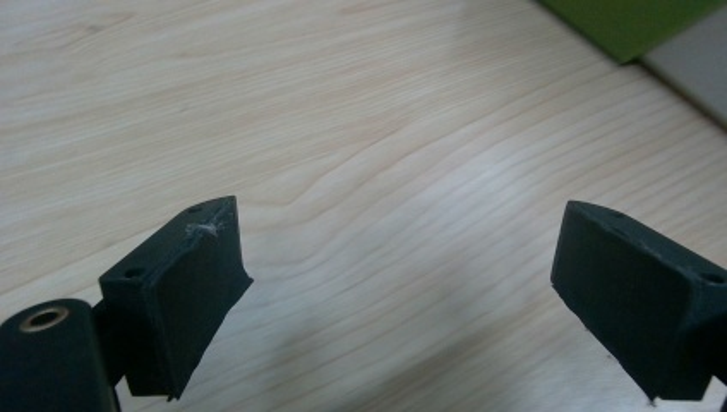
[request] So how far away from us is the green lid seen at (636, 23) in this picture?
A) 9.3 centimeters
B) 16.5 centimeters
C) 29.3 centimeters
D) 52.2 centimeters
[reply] B) 16.5 centimeters
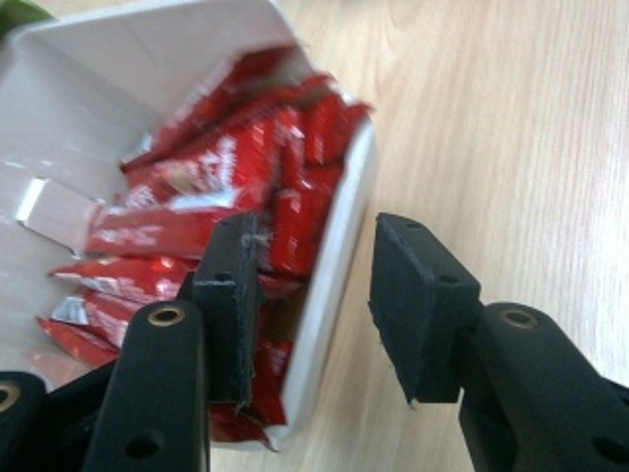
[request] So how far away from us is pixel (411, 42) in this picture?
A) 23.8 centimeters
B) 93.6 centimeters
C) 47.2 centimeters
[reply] A) 23.8 centimeters
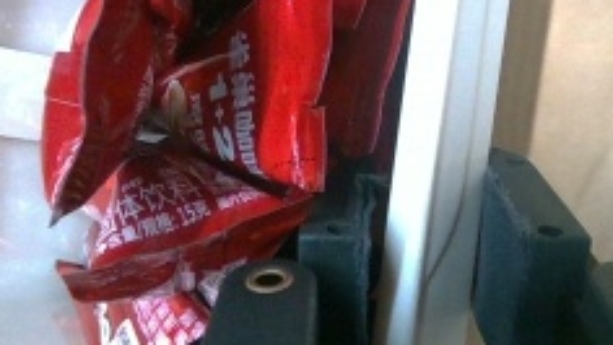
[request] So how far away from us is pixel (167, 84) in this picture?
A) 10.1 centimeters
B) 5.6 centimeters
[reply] A) 10.1 centimeters
